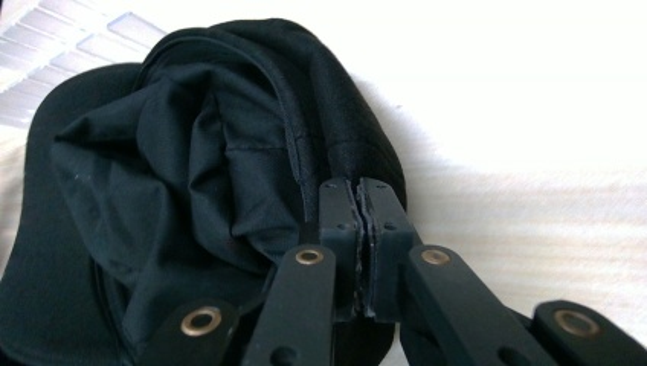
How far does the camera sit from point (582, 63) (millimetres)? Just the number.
138
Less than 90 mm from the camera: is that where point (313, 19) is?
No.
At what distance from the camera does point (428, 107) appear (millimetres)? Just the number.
168
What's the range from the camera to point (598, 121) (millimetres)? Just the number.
133
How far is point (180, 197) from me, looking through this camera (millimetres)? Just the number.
191
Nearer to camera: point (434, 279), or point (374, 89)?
point (434, 279)
